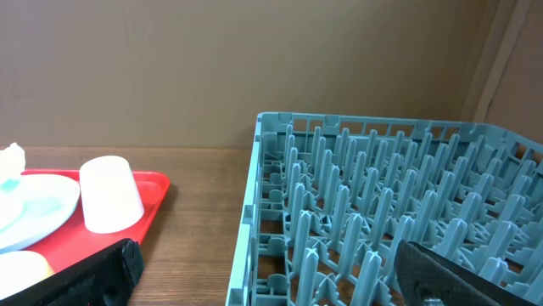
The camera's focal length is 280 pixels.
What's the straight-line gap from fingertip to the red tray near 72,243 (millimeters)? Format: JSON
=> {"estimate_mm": 358}
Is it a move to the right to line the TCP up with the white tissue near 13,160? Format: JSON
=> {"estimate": false}
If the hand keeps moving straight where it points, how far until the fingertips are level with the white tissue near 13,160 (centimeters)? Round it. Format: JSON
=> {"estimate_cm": 26}
